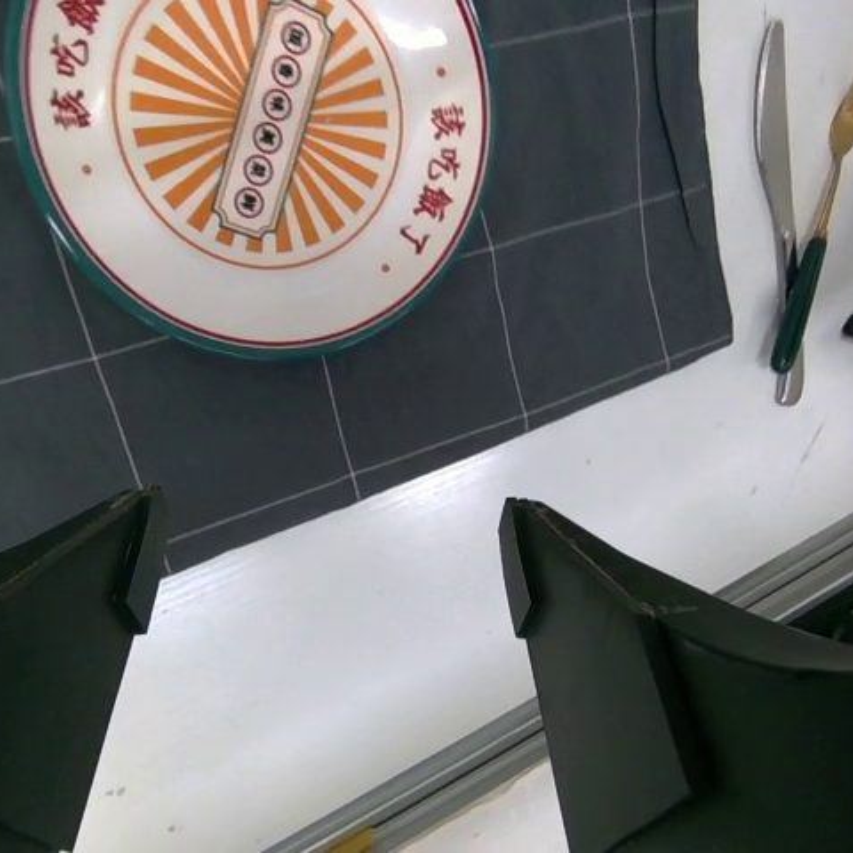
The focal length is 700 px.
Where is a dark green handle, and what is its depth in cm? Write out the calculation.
Position in the image: (793, 324)
Edges: (779, 372), (818, 237)
Apparent size = √((818 − 779)² + (372 − 237)²) = 141 px
Real size ≈ 8.2 cm
Distance = focal length × real size / apparent size = 700 × 8.2 / 141 = 40.7 cm
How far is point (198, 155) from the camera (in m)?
0.288
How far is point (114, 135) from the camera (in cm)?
27.4
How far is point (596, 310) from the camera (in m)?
0.375
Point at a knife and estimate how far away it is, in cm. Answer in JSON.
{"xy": [773, 146], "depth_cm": 39.3}
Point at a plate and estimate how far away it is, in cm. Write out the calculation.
Position in the image: (260, 169)
Edges: (29, 178), (482, 178)
Apparent size = 482 − 29 = 453 px
Real size ≈ 18.9 cm
Distance = focal length × real size / apparent size = 700 × 18.9 / 453 = 29.2 cm
